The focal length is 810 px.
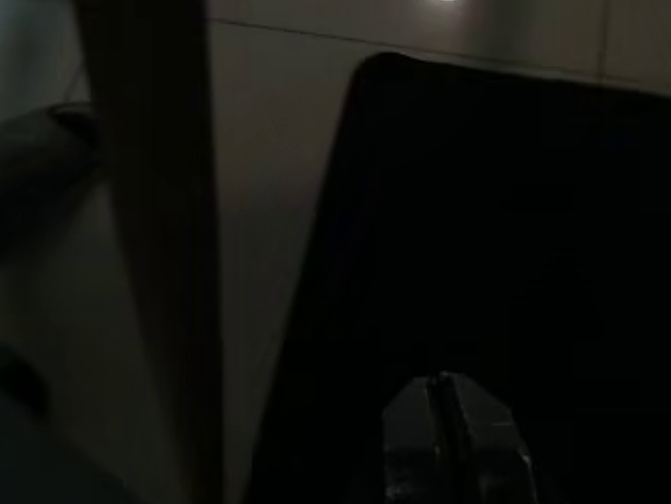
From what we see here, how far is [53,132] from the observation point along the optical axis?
0.862 meters

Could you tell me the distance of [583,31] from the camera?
886mm

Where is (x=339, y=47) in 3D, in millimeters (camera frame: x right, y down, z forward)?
(5, -222, 895)

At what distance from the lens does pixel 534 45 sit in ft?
2.902

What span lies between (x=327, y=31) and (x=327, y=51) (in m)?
0.029

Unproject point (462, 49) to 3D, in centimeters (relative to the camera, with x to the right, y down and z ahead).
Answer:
(13.9, -22.0, 88.7)

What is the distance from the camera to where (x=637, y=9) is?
900mm

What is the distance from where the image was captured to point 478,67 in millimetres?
869

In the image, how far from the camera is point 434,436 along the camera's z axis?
87 millimetres

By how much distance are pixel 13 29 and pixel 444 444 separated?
3.177 ft

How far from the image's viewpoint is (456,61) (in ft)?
2.870

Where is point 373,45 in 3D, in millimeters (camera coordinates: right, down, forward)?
(43, -225, 895)

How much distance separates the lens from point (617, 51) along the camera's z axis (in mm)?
868

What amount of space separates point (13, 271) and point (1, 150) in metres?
0.121

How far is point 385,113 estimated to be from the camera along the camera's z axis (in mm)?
815
